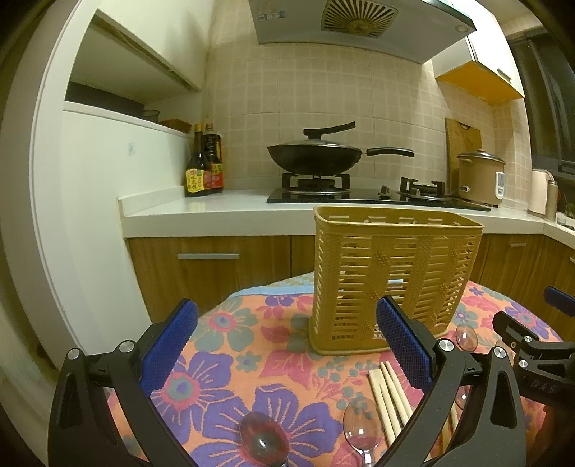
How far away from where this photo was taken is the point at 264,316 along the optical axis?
0.902ft

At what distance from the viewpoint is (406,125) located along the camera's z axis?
88.9cm

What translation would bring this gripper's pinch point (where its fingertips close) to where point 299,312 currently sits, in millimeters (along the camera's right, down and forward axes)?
(17, 65, 153)

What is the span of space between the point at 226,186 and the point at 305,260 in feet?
2.23

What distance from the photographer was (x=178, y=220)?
1.364 feet

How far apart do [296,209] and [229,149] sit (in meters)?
0.69

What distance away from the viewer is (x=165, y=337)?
0.07 meters

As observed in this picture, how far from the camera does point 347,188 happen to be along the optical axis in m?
0.73

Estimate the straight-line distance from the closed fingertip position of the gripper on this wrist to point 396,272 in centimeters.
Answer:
10.8

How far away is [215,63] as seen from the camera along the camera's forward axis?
794mm

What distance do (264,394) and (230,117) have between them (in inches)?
40.87

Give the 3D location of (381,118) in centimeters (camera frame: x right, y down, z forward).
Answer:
(45.3, -58.1, 88.8)

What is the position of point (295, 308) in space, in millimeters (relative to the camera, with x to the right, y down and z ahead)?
(11, 96, 293)

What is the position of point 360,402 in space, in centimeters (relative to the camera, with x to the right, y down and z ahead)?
(6.5, 14.6, 14.9)

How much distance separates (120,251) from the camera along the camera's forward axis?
1.347 ft

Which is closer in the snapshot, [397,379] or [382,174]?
[397,379]

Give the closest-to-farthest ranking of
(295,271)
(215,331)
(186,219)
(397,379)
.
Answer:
(397,379), (215,331), (186,219), (295,271)

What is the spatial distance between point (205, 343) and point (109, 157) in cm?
45.1

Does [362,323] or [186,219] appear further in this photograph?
[186,219]

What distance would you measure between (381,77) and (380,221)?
1051 mm

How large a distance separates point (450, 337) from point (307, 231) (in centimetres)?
31.2

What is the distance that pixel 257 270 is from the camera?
45.7 centimetres

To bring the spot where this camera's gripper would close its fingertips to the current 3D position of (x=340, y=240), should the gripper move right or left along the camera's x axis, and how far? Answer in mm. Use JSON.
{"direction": "right", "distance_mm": 42}

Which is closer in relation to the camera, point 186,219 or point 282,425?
point 282,425

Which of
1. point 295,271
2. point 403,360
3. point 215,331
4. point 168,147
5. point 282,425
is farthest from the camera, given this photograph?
point 168,147

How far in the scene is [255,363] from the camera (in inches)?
7.86

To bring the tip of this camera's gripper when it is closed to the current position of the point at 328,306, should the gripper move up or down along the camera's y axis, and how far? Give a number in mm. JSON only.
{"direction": "down", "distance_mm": 29}
